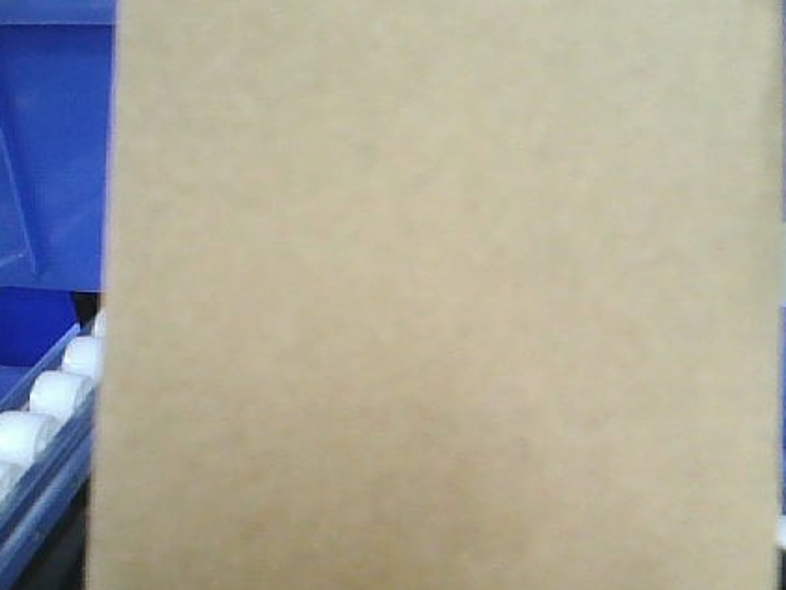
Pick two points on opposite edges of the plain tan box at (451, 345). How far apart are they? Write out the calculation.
Actual span ≈ 5.4 cm
Endpoints: (108, 339), (780, 352)
Span in pixels = √((780 - 108)² + (352 - 339)²) = 672 px
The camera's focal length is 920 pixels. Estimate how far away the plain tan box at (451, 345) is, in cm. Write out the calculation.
Distance = focal length × actual span / span in pixels = 920 × 5.4 / 672 = 7.4 cm
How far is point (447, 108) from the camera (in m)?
0.073
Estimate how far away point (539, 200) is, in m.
0.073
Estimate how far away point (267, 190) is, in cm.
7.4
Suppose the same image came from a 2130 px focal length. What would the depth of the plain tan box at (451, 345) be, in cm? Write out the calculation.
Distance = focal length × actual span / span in pixels = 2130 × 5.4 / 672 = 17.1 cm
